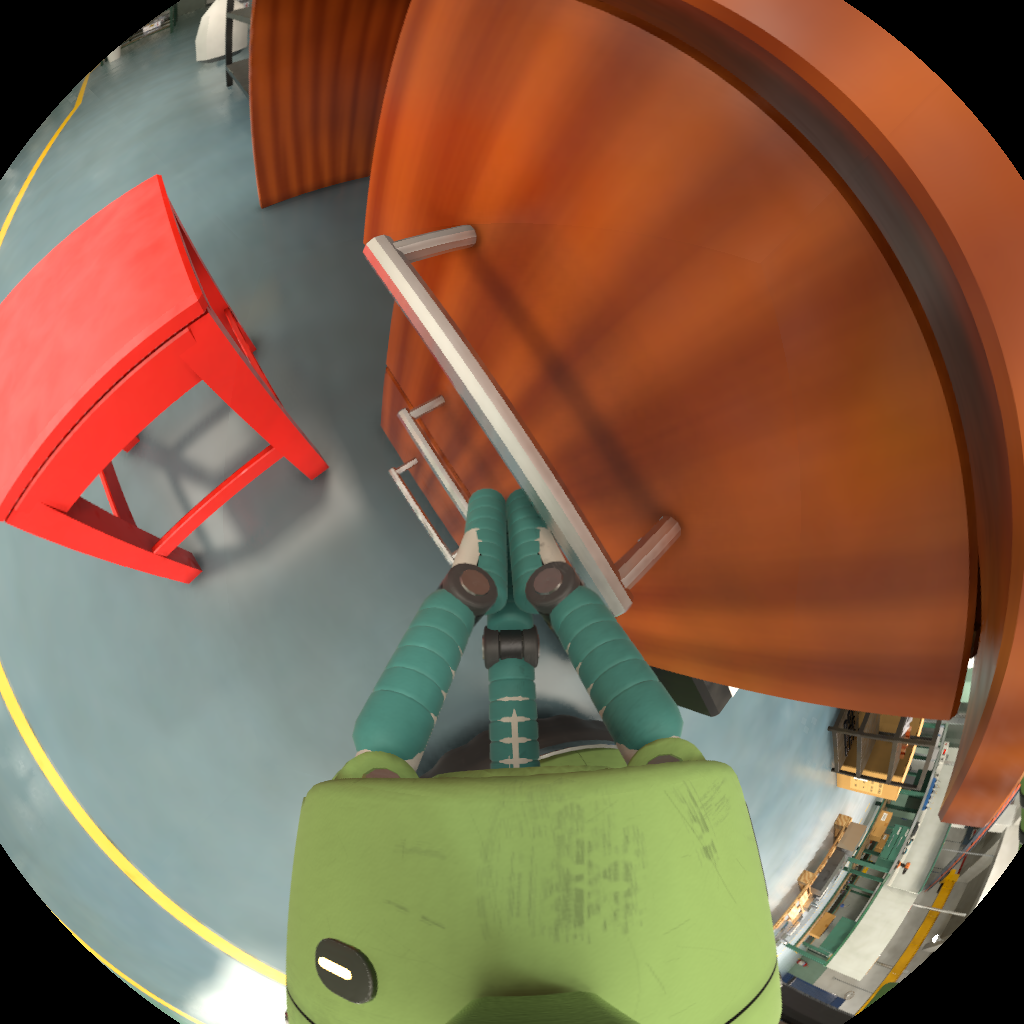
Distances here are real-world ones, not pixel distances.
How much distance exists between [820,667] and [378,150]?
0.308 m

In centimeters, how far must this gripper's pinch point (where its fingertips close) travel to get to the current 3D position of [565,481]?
5.4

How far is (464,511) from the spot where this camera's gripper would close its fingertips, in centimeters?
17.8

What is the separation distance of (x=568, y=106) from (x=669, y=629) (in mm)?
215

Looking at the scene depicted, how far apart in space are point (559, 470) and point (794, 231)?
0.453 ft

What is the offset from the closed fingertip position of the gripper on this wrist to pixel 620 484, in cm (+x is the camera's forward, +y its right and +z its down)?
(1.2, 4.5, -1.6)

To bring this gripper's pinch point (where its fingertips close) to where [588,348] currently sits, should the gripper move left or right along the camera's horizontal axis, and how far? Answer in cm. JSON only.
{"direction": "right", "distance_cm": 2.8}

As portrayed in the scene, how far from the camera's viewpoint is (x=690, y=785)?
0.031 metres

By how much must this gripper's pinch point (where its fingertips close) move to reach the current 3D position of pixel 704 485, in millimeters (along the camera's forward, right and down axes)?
(-23, 64, -14)

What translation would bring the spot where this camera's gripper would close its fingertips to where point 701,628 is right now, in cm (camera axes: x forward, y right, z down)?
(1.7, 8.8, 4.8)

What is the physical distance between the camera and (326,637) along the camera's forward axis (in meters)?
0.553

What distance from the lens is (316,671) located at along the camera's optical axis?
0.536m

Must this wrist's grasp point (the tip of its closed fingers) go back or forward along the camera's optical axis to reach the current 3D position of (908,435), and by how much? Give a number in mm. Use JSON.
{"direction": "back", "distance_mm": 85}

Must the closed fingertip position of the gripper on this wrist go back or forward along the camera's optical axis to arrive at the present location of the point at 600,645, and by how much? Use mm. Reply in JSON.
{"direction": "back", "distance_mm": 59}

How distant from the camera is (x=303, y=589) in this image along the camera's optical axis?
551 mm

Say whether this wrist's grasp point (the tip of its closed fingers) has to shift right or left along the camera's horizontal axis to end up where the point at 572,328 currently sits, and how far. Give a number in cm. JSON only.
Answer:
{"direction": "right", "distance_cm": 2.2}

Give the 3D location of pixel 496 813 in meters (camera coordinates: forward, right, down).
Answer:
(0.028, -0.002, 0.030)

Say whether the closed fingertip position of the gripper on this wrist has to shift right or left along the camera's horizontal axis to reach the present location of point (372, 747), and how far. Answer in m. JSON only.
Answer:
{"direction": "left", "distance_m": 0.022}

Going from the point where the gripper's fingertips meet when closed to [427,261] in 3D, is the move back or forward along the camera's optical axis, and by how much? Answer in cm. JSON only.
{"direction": "forward", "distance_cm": 2.1}

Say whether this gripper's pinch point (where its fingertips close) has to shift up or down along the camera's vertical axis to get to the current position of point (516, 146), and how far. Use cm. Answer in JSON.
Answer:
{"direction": "up", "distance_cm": 12.1}
